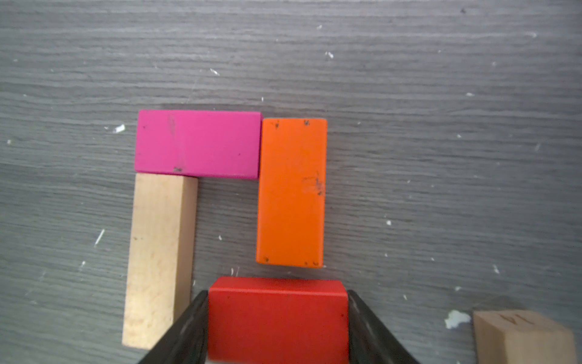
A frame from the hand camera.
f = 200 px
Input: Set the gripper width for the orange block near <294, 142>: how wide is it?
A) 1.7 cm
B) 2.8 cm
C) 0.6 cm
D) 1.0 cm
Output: B
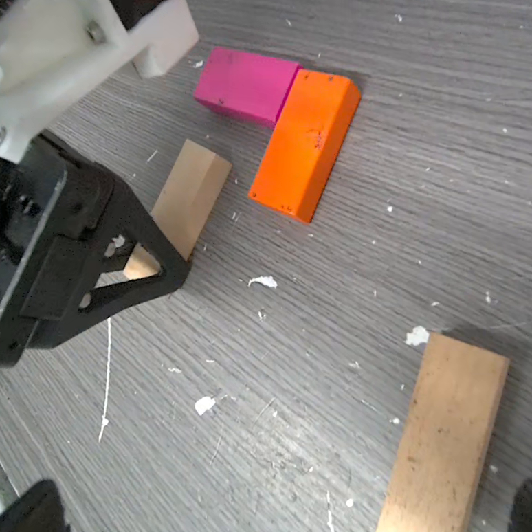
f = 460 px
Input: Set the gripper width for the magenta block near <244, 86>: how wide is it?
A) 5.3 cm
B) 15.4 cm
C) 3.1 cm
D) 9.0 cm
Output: C
